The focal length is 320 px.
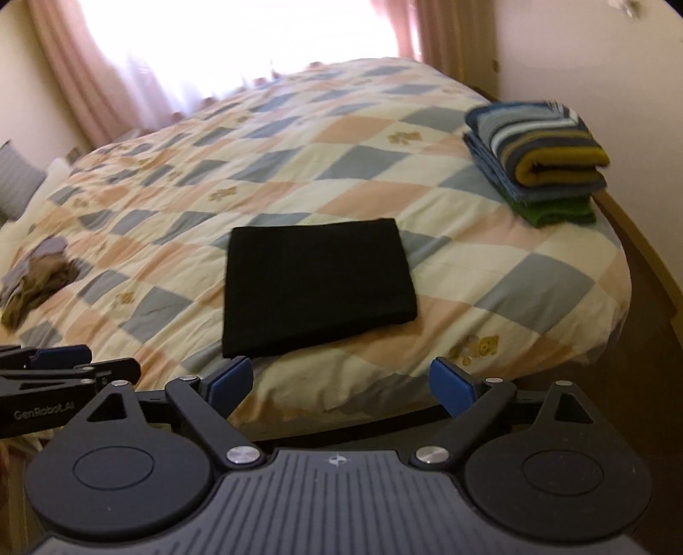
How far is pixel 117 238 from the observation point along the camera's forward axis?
2.593 ft

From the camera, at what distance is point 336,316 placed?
441mm

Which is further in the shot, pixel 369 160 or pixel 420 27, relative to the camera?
pixel 420 27

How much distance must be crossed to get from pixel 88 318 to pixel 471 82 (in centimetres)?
252.2

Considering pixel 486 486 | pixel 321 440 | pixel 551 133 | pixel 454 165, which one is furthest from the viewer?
pixel 321 440

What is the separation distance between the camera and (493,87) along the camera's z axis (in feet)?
5.590

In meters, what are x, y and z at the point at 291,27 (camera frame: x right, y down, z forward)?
(-0.308, -1.641, 1.466)

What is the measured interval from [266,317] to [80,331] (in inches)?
21.36

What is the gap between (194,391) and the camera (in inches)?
3.29

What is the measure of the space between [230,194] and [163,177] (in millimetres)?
446

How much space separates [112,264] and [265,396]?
24.70 inches

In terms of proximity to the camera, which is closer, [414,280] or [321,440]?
[414,280]

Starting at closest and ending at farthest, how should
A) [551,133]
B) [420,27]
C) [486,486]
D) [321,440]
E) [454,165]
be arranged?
[486,486] < [551,133] < [454,165] < [321,440] < [420,27]

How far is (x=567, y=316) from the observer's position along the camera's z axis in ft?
1.333

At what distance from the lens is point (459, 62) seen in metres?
1.612

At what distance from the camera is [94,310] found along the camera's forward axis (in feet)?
2.014

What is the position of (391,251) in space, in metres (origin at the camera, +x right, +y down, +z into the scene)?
(0.076, -0.062, 0.478)

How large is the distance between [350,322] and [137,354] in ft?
1.356

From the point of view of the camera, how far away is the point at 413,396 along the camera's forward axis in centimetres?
46.4

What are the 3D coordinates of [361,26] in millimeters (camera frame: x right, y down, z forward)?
(128, -1678, 1499)

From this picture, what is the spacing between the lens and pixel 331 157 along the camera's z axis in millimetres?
713

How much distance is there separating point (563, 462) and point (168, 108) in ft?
8.063
